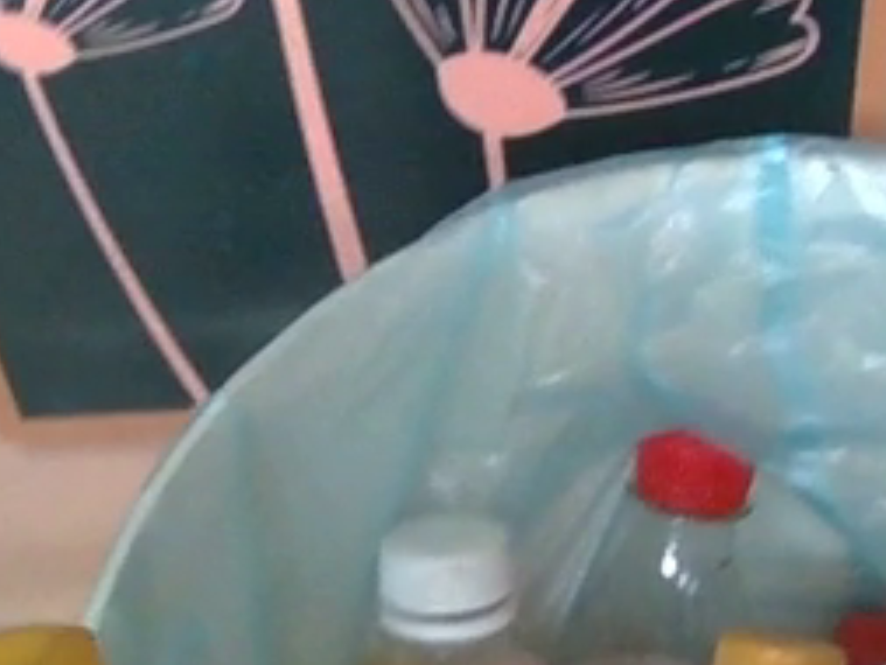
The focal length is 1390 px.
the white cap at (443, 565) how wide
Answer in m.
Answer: 0.030
